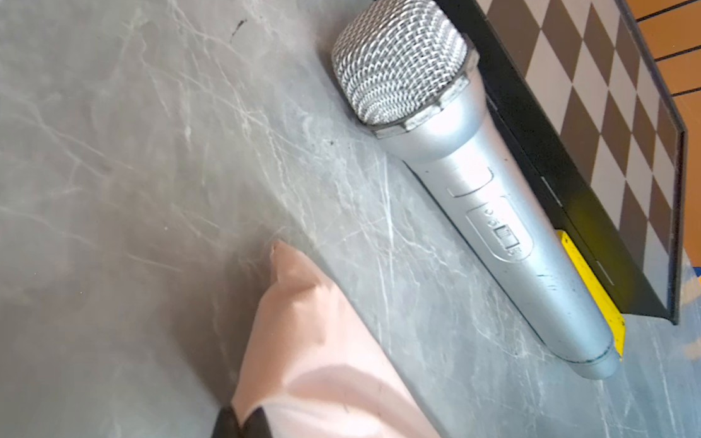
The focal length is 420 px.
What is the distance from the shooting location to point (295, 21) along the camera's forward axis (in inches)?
6.75

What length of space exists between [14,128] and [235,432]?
9.2 cm

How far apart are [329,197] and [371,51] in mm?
55

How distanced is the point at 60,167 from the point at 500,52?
189 millimetres

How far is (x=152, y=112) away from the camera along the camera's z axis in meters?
0.124

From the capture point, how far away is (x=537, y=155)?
0.822 ft

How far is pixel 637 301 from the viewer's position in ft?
1.038

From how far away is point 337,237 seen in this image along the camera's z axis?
0.585 feet

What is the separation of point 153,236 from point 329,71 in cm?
10.3

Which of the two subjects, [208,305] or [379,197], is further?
[379,197]

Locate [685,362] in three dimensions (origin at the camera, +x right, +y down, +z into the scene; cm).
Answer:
(27.9, 11.4, 46.4)

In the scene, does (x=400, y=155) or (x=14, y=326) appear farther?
(x=400, y=155)

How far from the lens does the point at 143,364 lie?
117mm

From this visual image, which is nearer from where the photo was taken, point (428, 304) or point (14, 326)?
point (14, 326)

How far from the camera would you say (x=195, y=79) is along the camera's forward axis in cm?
13.6

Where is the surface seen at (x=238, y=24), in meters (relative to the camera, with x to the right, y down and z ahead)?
(-0.042, -0.069, 0.151)

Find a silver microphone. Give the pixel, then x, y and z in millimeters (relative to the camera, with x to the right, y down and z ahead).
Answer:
(470, 158), at (44, -23, 183)

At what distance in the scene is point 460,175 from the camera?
0.616 ft
